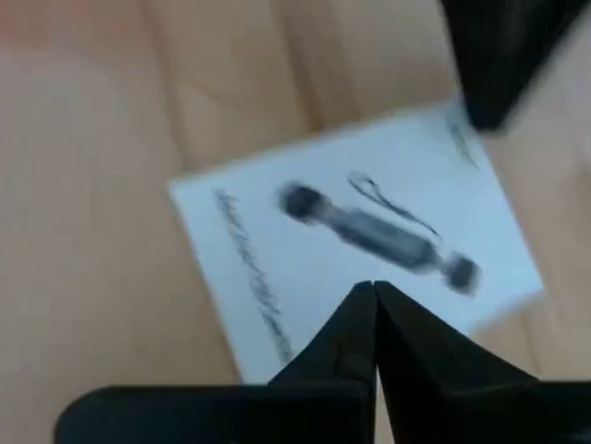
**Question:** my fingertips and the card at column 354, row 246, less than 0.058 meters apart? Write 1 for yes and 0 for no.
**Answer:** 1

